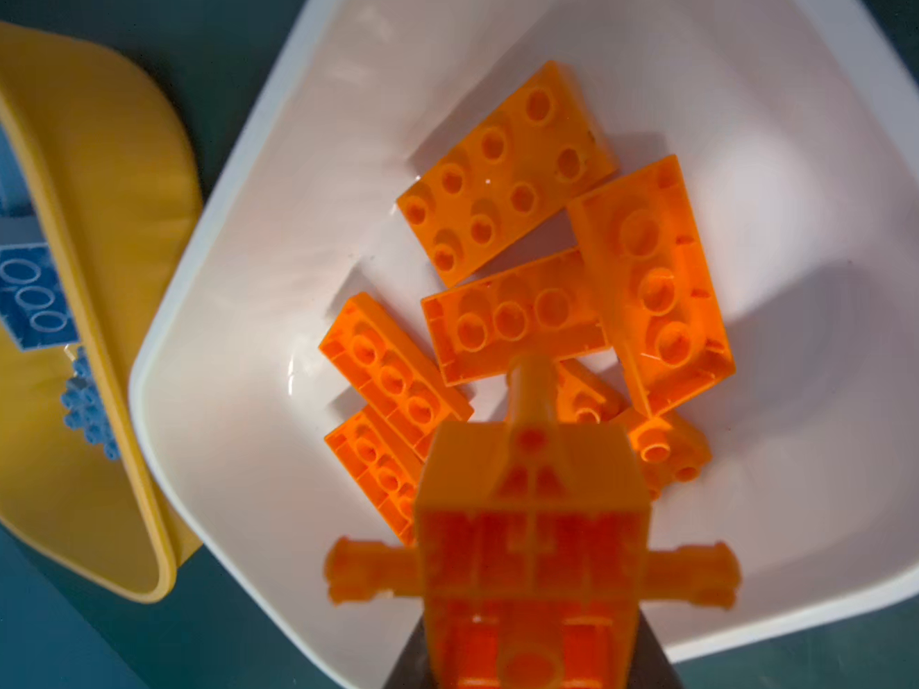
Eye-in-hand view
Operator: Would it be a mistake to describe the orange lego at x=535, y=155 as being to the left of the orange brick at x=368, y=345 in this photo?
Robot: yes
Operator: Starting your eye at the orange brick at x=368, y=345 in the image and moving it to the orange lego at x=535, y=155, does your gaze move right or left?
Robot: right
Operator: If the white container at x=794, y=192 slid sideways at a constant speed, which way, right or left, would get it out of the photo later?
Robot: left
